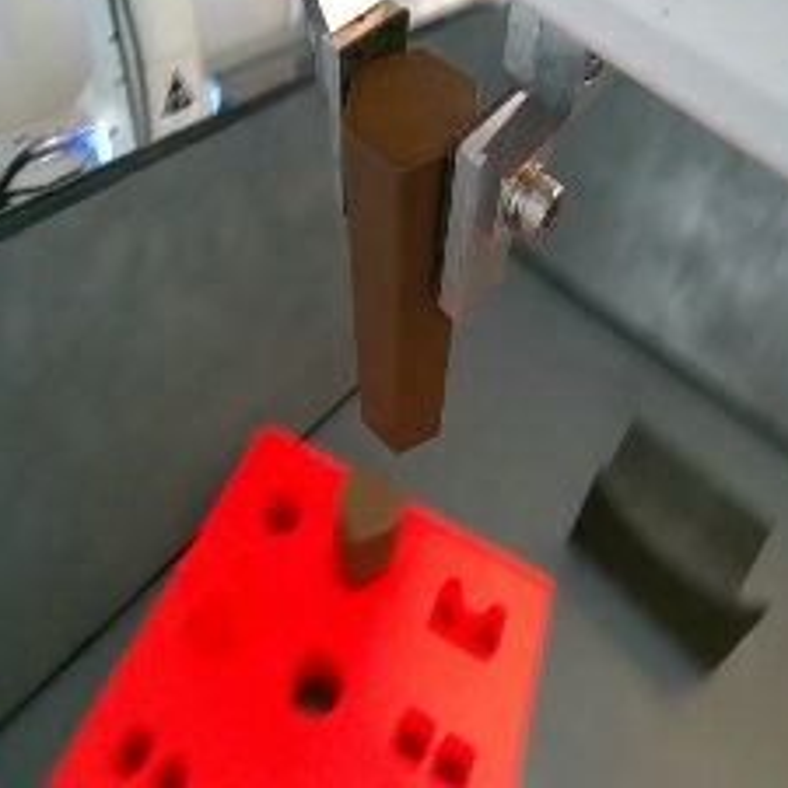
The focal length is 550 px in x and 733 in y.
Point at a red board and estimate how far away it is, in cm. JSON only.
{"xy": [260, 663], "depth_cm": 33.4}
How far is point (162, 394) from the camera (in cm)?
41.7
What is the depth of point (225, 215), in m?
0.46
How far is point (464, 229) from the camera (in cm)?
11.5
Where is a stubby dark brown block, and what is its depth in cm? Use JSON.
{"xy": [372, 506], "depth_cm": 34.3}
